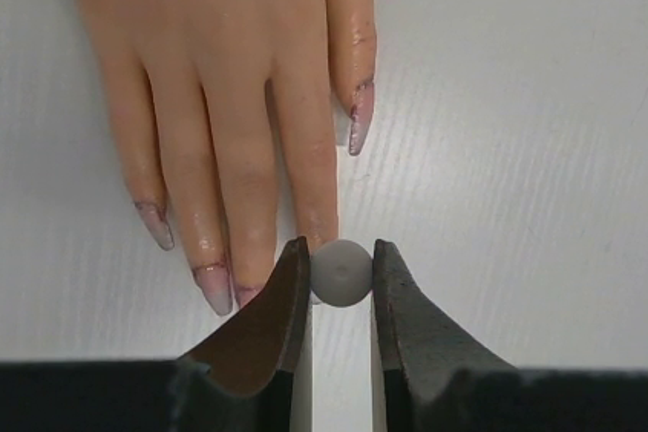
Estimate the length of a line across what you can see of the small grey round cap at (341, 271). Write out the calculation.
Physical size ≈ 1.5 cm
Edges: (341, 239), (341, 307)
Apparent size = 307 - 239 = 68 px
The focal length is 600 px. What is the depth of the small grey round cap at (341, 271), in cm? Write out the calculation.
Depth = focal length * physical size / apparent size = 600 * 1.5 / 68 = 13.2 cm
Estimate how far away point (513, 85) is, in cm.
22.5
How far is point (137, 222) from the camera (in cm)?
19.7
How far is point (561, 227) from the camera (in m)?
0.243
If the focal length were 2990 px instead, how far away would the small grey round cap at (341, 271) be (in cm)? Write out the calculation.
Depth = focal length * physical size / apparent size = 2990 * 1.5 / 68 = 66.0 cm
